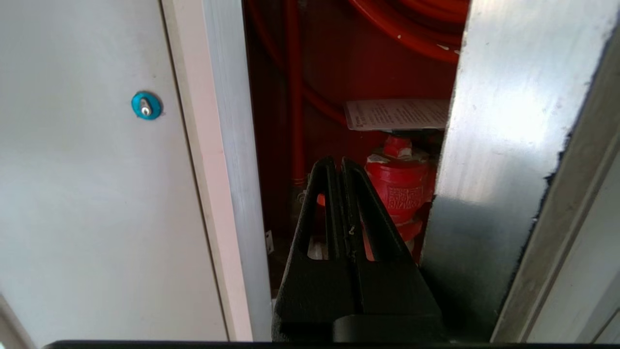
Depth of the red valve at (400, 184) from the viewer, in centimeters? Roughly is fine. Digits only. 46
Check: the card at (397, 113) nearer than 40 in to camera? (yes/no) yes
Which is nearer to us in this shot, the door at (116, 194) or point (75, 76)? point (75, 76)
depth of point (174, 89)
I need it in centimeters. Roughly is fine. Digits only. 55
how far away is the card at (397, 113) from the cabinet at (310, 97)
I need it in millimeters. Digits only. 139
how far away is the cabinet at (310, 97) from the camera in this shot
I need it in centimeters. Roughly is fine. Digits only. 49
